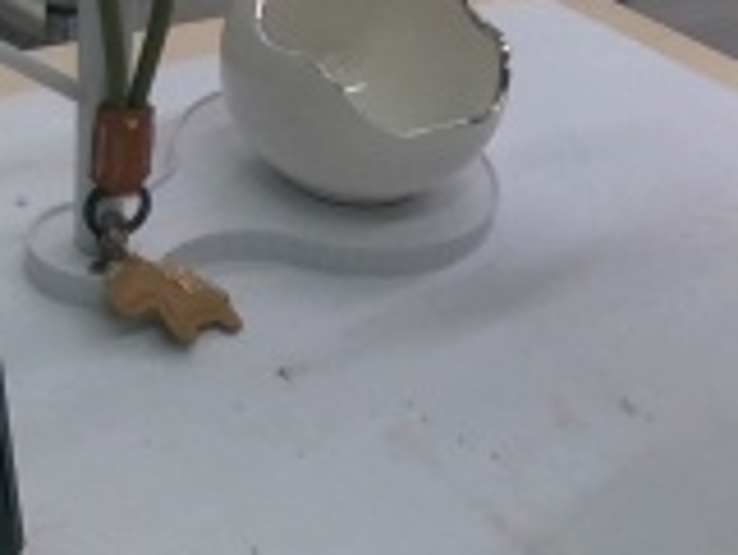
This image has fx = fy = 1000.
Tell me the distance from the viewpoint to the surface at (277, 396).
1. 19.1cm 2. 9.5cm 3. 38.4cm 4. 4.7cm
3.
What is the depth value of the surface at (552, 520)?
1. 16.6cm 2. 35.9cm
2.
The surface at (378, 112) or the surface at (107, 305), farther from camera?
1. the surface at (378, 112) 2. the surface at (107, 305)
1.
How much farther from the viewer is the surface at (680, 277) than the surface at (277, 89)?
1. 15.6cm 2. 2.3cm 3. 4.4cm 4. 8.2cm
4.
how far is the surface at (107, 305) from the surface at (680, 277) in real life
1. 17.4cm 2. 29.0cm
2.
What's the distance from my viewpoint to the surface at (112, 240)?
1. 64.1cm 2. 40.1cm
2.
